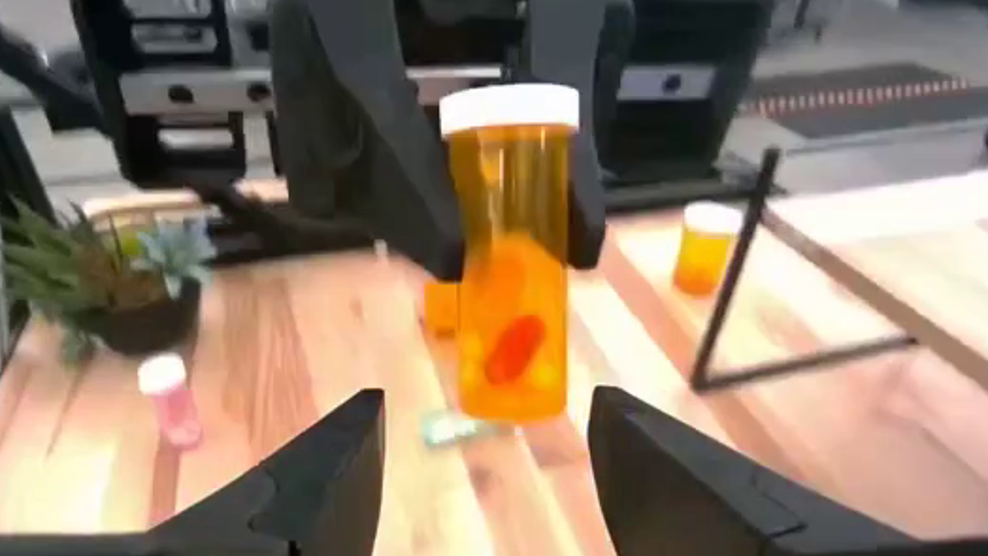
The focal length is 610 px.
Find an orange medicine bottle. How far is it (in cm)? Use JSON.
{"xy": [510, 125], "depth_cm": 10.2}
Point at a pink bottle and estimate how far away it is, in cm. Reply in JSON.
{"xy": [163, 370], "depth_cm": 37.0}
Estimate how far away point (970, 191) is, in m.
0.351
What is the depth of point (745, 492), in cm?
6.7
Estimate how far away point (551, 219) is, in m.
0.105
